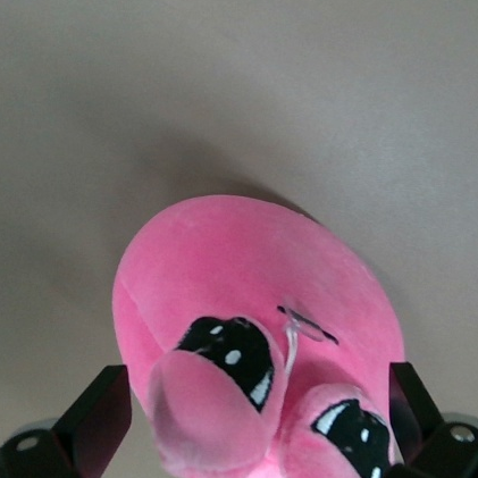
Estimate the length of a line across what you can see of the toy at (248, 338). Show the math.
True size ~ 16.0 cm
Edges: (117, 338), (401, 338)
Size in the image = 401 - 117 = 284 px
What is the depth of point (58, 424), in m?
0.116
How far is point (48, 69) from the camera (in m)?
0.295
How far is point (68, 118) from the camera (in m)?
0.301
